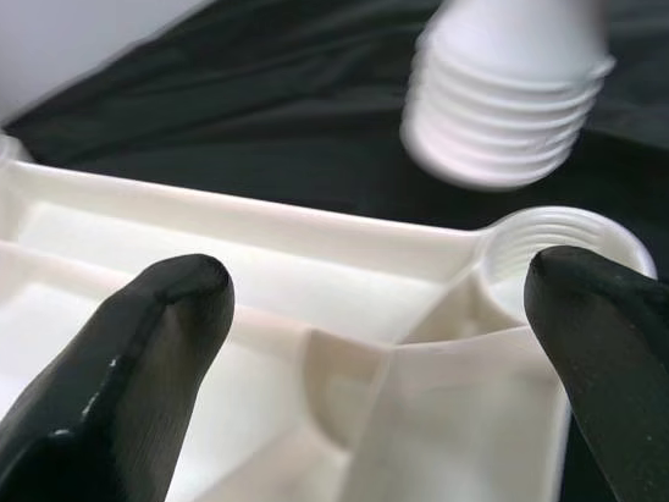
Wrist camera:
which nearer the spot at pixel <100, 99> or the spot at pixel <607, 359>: spot at pixel <607, 359>
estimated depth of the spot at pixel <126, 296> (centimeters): 8
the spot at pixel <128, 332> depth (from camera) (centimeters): 7
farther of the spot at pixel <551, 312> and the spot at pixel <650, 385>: spot at pixel <551, 312>
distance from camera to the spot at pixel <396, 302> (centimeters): 19
